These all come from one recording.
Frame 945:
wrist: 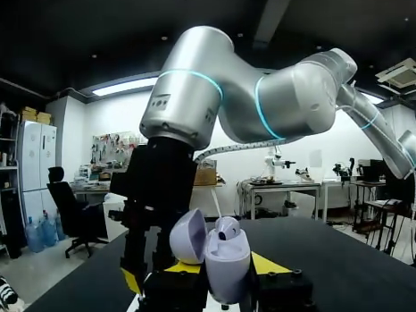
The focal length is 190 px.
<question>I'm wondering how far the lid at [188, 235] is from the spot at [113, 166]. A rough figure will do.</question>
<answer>About 3.5 m apart.</answer>
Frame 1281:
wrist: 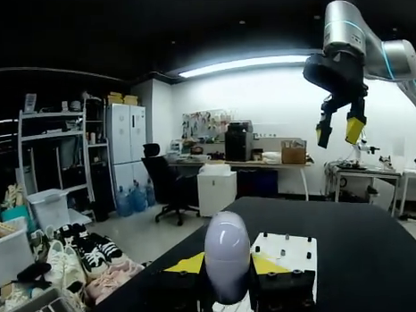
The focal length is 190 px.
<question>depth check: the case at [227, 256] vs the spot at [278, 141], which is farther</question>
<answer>the spot at [278, 141]</answer>
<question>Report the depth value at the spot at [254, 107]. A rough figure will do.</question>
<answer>3.3 m from the camera.</answer>
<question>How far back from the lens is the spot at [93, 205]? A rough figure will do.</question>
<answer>Its depth is about 2.5 m.</answer>
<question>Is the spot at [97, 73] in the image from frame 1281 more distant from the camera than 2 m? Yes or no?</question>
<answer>yes</answer>
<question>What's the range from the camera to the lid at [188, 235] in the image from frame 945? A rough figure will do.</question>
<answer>Around 0.1 m.</answer>
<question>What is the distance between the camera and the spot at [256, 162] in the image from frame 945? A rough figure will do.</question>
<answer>Close to 3.1 m.</answer>
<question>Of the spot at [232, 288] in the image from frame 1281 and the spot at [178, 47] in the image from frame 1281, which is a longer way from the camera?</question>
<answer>the spot at [178, 47] in the image from frame 1281</answer>
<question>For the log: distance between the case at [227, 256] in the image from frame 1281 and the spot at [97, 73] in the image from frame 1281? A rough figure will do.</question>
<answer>My estimate is 3.8 m.</answer>
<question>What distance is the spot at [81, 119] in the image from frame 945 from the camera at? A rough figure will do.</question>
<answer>Roughly 3.3 m from the viewpoint.</answer>
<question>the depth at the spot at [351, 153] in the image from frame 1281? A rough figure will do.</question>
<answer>I'd estimate 2.4 m.</answer>
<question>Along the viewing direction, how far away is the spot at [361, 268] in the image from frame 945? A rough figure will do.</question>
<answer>Around 0.2 m.</answer>
